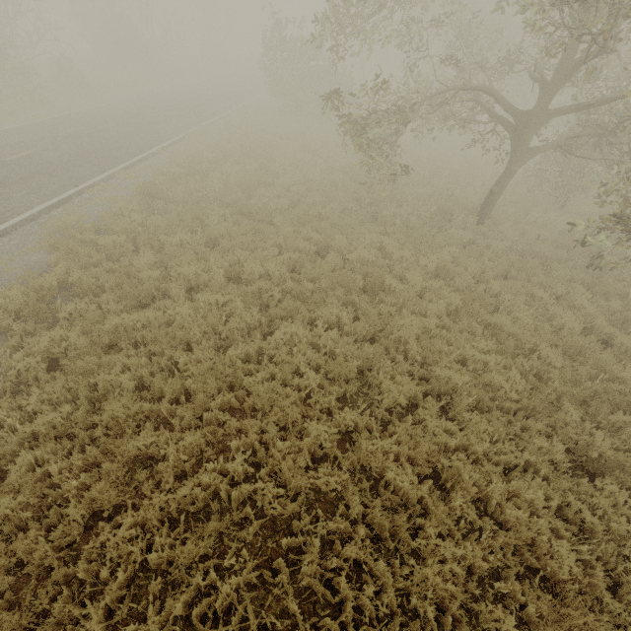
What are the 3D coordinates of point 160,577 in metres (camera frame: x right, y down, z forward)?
(-1.88, 3.17, 3.82)

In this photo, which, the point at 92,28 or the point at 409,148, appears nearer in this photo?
the point at 409,148

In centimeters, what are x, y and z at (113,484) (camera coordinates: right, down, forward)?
(-279, 234, 436)

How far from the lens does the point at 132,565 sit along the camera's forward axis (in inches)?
149

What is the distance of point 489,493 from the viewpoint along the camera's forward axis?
4.86 meters

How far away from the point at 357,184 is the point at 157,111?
1496 cm

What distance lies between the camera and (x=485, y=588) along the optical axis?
13.7 feet

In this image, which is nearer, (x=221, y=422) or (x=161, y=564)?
(x=161, y=564)

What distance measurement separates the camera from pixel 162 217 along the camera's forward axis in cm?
1023

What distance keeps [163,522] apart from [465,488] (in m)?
4.37

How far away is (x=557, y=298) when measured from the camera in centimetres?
946

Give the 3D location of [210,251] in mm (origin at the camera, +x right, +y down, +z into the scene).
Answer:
(-2993, -1812, 8992)

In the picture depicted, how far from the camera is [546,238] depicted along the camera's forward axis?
12133 mm

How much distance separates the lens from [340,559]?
4.17 metres

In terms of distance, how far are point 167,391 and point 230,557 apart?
2.72 m

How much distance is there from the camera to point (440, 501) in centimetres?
447

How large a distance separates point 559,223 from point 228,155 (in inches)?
586

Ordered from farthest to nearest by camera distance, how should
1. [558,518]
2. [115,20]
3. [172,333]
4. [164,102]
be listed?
[115,20]
[164,102]
[172,333]
[558,518]

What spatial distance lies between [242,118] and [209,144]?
7008 millimetres

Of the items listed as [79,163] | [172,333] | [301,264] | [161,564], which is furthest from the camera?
[79,163]

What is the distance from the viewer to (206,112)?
70.0 feet

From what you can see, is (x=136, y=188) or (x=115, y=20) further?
(x=115, y=20)
